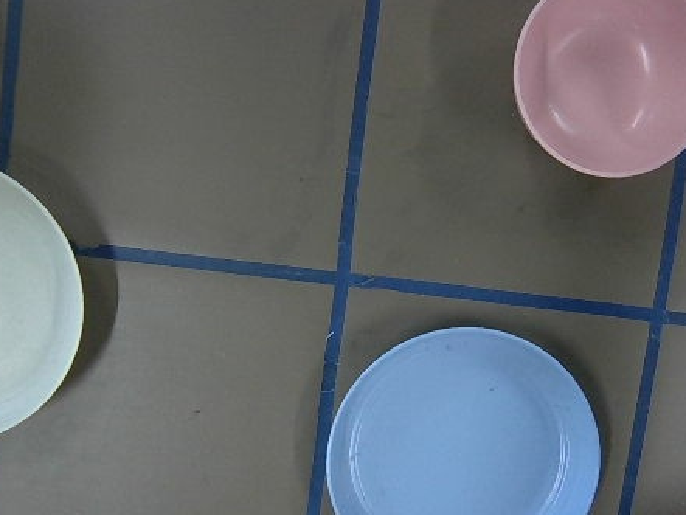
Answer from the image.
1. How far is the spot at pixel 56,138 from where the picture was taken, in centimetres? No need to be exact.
52 cm
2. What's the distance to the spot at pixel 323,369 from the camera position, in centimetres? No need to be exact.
53 cm
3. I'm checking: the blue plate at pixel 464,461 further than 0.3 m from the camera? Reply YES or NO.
YES
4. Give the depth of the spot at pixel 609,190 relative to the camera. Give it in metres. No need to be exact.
0.52 m
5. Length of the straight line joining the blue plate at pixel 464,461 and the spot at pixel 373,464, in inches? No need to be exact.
3 in
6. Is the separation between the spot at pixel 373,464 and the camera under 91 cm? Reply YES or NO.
YES
